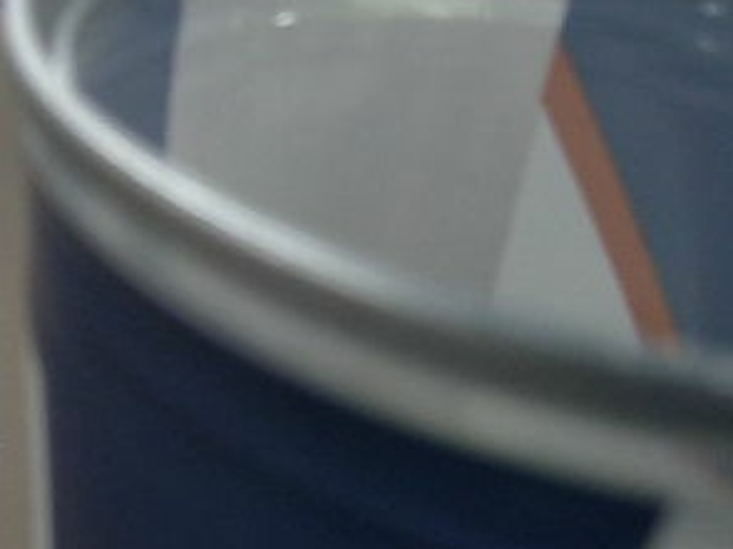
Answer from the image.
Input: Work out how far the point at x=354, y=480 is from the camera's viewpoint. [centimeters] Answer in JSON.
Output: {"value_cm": 9.3}
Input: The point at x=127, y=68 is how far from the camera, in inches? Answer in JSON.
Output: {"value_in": 7.9}
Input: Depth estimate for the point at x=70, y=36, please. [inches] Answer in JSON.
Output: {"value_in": 6.4}
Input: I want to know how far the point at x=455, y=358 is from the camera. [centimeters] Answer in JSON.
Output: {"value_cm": 9.3}
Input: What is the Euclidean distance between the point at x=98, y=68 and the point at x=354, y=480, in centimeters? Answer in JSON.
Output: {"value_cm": 12.1}
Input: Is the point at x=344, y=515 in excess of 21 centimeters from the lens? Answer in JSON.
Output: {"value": false}
